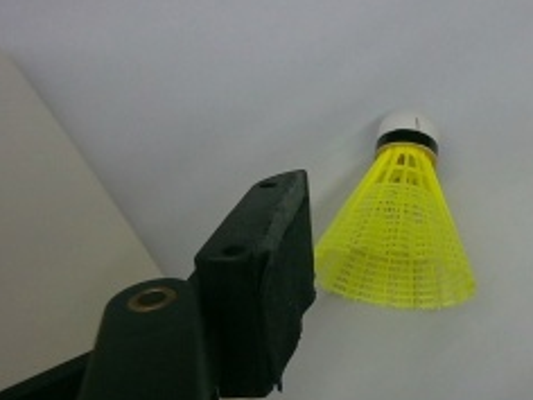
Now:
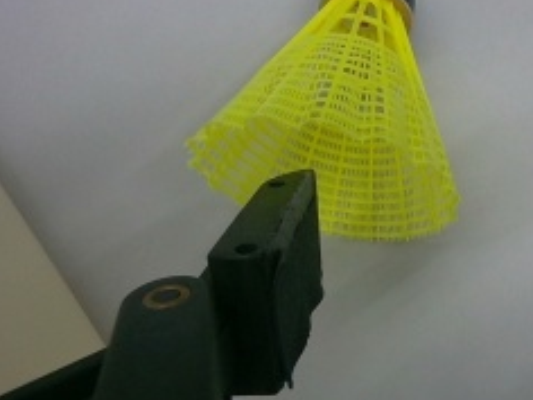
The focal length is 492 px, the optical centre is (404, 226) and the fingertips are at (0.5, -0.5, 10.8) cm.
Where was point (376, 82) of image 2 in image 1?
[417, 215]
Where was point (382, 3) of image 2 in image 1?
[418, 154]
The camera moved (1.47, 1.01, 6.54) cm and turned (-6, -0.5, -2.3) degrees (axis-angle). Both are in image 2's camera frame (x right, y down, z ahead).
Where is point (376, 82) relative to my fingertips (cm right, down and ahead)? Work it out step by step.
In image 1: (417, 215)
Lens distortion: small
Corrected for the turn = (417, 215) rotated by (6, 0.5, 2.3) degrees = (423, 164)
Disparity in y = 164 - 82 = 82 px
Pixels from centre = 164 - 226 = -62 px
Depth = (focal length × move down - pixels from centre × move ahead) / disparity = (492 × 1.01 - (-62) × 6.54) / 82 = (496.92 - (-405.48)) / 82 = 902.4 / 82 = 11.0 cm
Right of the camera = (x - centre x) × depth / focal length = (376 - 404) × 11.0 / 492 = -0.6 cm
Down from the camera = (y - centre y) × depth / focal length = (82 - 226) × 11.0 / 492 = -3.2 cm
From the fingertips = (right, down, depth) - fingertips = (-0.6, -3.2, 11.0) - (0.5, -0.5, 10.8) = (-1.1, -2.7, 0.2) cm
Would closing now pinch that exact spot? no
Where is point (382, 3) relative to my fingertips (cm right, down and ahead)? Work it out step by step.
In image 1: (418, 154)
Lens distortion: small
Corrected for the turn = (418, 154) rotated by (6, 0.5, 2.3) degrees = (427, 101)
Disparity in y = 101 - 3 = 98 px
Pixels from centre = 101 - 226 = -125 px
Depth = (focal length × move down - pixels from centre × move ahead) / disparity = (492 × 1.01 - (-125) × 6.54) / 98 = (496.92 - (-817.5)) / 98 = 1314.42 / 98 = 13.4 cm
Right of the camera = (x - centre x) × depth / focal length = (382 - 404) × 13.4 / 492 = -0.6 cm
Down from the camera = (y - centre y) × depth / focal length = (3 - 226) × 13.4 / 492 = -6.1 cm
From the fingertips = (right, down, depth) - fingertips = (-0.6, -6.1, 13.4) - (0.5, -0.5, 10.8) = (-1.1, -5.6, 2.6) cm
Would closing now pinch that exact spot? no
